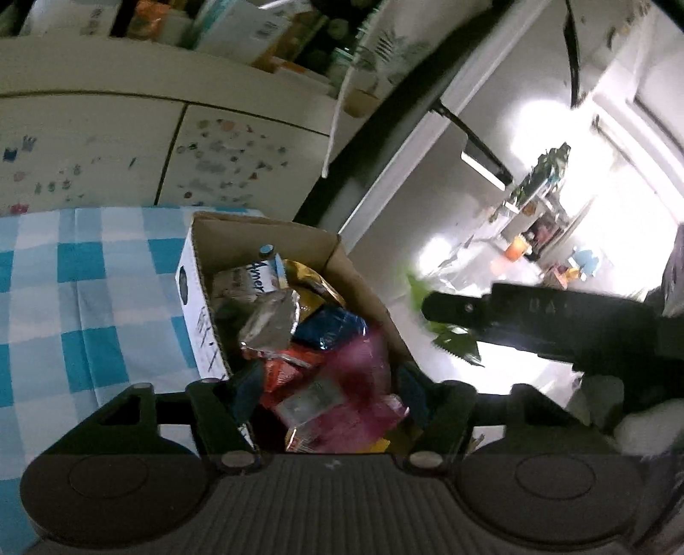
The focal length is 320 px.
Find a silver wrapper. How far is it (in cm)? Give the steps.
Position in the image: (267, 332)
Edges: (252, 312), (294, 329)
Apparent span = √((294 − 252)² + (329 − 312)²) = 45 px
Physical span ≈ 3.4 cm
Depth = focal length × physical span / apparent span = 320 × 3.4 / 45 = 24.2 cm
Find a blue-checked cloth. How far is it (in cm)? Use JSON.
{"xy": [91, 316], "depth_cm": 22.3}
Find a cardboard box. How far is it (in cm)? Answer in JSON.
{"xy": [219, 241], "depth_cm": 29.8}
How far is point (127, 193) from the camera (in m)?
0.32
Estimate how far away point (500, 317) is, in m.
0.12
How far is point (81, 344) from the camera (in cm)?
20.2
